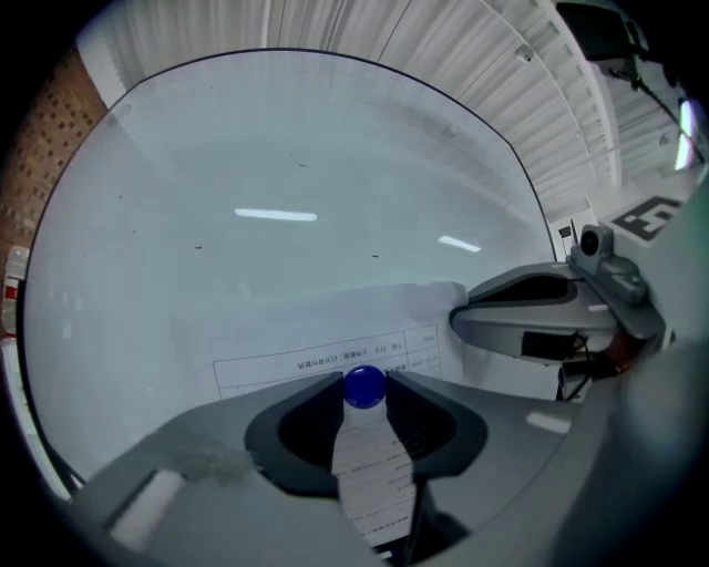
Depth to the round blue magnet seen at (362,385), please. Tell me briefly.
Maybe 10.1 centimeters.
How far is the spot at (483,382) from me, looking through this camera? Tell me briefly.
12.9 centimeters or so.
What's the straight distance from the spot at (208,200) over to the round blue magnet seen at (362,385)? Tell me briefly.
~17.6 centimeters
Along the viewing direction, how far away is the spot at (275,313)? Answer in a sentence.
The depth is 9.6 centimeters.
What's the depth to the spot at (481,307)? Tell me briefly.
Approximately 9.2 centimeters.
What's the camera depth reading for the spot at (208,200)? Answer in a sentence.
I'd estimate 9.5 centimeters.
